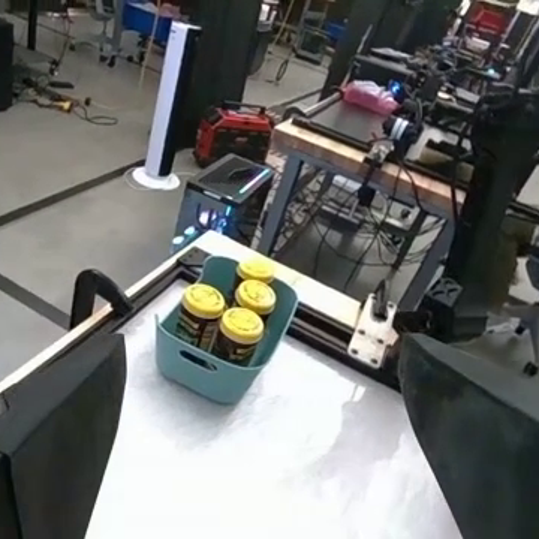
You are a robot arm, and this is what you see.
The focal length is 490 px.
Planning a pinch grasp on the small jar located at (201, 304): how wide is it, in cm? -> 4.5 cm
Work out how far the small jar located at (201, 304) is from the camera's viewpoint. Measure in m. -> 0.554 m
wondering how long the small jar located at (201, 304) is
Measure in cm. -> 7.0 cm
